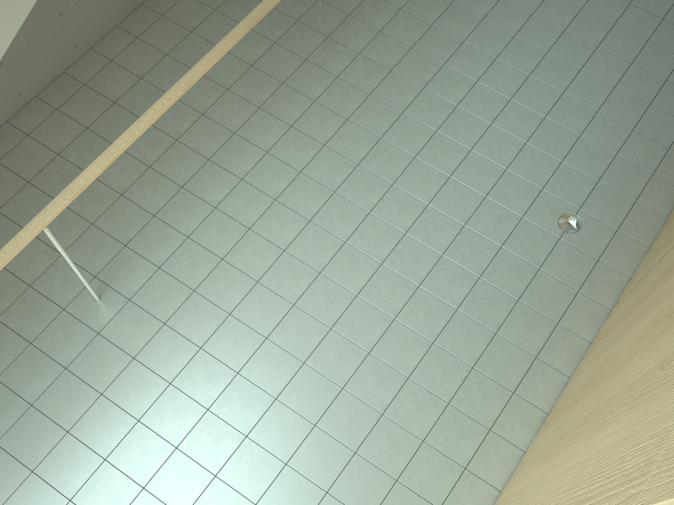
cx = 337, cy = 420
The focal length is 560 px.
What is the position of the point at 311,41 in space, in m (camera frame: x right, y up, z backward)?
(-0.22, 3.22, -4.77)

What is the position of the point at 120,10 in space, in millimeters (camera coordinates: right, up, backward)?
(-1831, 3455, -4720)

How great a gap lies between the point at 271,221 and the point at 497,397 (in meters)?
2.11

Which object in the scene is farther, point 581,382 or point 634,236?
point 634,236

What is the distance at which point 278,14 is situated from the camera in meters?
4.86

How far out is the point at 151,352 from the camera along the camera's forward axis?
3.84m

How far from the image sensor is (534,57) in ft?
15.6

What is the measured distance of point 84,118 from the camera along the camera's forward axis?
445 centimetres

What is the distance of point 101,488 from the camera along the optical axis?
354cm

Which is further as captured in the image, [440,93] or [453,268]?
[440,93]

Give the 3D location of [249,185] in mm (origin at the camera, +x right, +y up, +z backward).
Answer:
(-669, 1803, -4292)

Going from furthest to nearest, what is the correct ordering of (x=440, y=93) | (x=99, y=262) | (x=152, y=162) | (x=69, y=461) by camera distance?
1. (x=440, y=93)
2. (x=152, y=162)
3. (x=99, y=262)
4. (x=69, y=461)

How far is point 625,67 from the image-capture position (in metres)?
4.76

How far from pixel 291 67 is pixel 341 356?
2.67 m

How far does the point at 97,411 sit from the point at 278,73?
125 inches

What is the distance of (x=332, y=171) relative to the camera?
4349 millimetres

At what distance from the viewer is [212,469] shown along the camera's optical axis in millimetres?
3595

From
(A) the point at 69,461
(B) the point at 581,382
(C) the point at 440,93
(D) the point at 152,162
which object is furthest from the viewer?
(C) the point at 440,93

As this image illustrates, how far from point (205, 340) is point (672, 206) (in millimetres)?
3700

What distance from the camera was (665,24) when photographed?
4.93m

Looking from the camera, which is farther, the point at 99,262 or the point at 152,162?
the point at 152,162

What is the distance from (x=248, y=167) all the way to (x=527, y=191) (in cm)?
217

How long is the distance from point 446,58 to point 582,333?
8.83 ft
